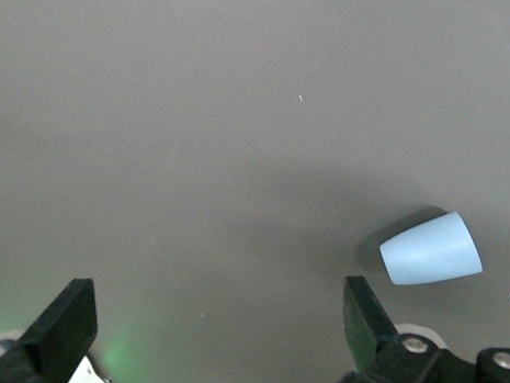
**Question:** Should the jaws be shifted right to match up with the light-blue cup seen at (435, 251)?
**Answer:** Yes.

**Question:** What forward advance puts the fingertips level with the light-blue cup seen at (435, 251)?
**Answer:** Around 333 millimeters.

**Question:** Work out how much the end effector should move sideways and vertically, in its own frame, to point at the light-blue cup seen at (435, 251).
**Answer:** Right 234 millimeters and down 96 millimeters.

